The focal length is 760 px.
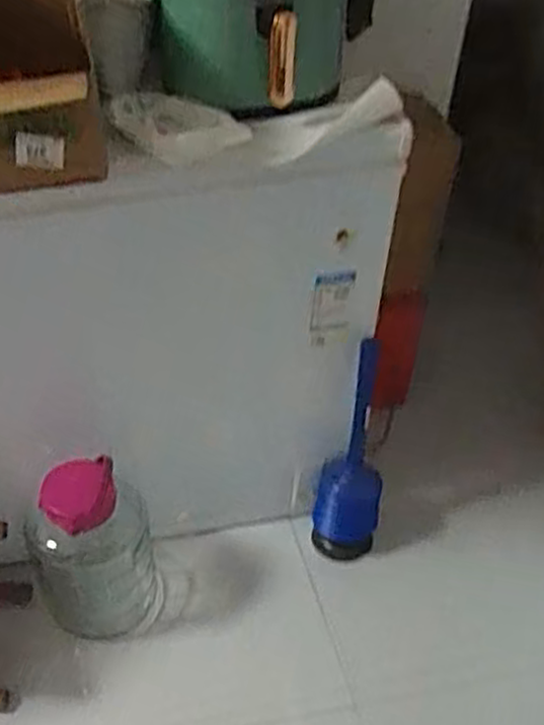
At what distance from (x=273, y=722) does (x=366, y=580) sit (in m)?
0.36

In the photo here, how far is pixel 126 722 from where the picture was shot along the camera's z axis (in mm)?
1284

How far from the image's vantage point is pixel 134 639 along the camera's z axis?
4.535 ft

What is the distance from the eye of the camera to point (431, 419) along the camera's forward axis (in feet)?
6.76

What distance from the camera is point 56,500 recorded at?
120.3cm

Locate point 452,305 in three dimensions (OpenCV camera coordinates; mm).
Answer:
(433, -126, 1987)

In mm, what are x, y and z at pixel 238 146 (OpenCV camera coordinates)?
(-48, -269, 1033)

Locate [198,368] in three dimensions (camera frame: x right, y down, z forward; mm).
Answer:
(-133, 15, 1358)

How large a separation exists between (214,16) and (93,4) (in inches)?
7.04

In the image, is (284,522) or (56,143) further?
(284,522)

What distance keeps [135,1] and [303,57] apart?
0.24 metres

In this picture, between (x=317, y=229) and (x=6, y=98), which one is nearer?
(x=6, y=98)

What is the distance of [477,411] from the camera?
2.00 meters

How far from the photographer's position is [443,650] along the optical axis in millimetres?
1444

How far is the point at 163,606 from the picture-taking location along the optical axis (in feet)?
4.69

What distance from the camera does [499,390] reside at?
195.8 cm

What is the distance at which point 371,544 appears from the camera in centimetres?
158.6

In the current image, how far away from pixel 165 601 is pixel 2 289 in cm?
69.8

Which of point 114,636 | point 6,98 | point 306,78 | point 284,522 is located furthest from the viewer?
point 284,522

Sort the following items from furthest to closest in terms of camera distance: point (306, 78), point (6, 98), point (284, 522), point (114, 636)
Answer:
point (284, 522) → point (114, 636) → point (306, 78) → point (6, 98)

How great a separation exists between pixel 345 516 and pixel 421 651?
0.966ft

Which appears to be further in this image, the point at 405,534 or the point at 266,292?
the point at 405,534

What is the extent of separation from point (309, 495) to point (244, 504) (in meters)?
0.13
